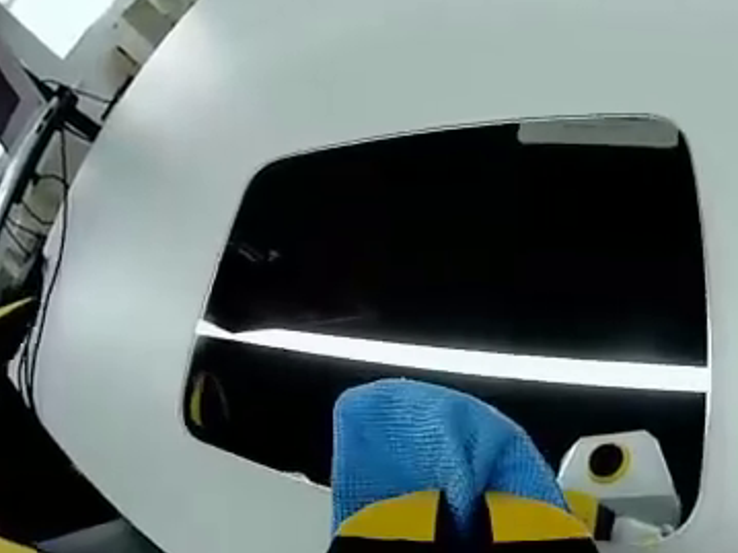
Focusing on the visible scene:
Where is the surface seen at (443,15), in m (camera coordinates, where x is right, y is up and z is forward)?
(0.043, 0.175, 0.249)

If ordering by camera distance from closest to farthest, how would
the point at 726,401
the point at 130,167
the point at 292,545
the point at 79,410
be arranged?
1. the point at 726,401
2. the point at 292,545
3. the point at 79,410
4. the point at 130,167

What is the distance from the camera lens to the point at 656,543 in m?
0.088

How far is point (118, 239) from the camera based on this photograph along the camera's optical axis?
34.2cm

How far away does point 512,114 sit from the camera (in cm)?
18.1

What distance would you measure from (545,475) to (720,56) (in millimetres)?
213

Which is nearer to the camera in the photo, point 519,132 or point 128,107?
point 519,132

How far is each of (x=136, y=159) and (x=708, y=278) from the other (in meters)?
0.481

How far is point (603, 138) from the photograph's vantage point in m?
0.150

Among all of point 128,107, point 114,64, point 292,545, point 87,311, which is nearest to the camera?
point 292,545

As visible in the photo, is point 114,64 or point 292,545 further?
point 114,64

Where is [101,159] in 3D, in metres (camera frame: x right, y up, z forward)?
(-0.382, 0.166, 0.510)

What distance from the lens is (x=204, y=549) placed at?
16.9 cm

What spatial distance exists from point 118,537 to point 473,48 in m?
0.364

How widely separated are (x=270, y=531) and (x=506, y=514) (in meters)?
0.115

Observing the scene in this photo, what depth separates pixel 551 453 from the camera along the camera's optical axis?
0.374 feet

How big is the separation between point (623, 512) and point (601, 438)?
25 millimetres

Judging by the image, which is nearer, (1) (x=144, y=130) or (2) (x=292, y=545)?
(2) (x=292, y=545)

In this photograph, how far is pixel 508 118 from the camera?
181 mm

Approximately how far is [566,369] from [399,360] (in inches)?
2.32

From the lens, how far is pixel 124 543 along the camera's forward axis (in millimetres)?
199

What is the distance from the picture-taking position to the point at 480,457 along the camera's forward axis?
101 mm

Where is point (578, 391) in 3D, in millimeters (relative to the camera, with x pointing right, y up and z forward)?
(63, -35, 118)
